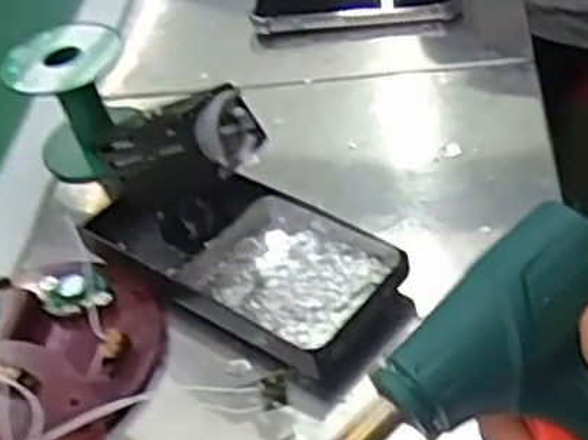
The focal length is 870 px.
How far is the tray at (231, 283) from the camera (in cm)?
44.6
